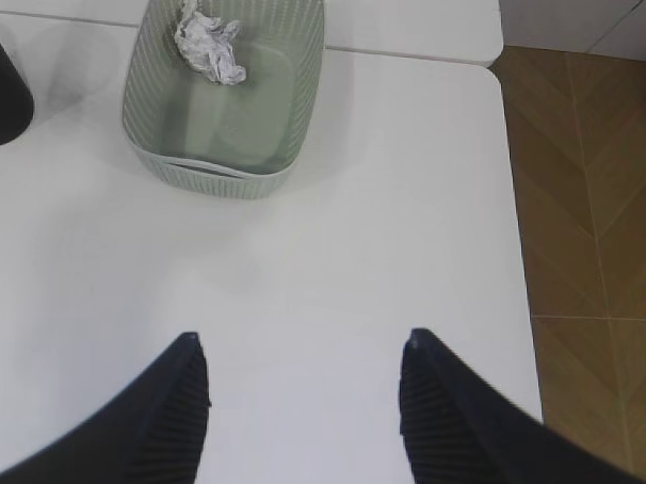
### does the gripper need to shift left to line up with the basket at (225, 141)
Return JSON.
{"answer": true}

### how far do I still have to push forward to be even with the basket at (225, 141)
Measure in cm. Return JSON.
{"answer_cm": 41.4}

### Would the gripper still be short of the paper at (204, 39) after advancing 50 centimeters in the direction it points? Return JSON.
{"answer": false}

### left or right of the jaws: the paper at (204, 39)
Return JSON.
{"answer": "left"}

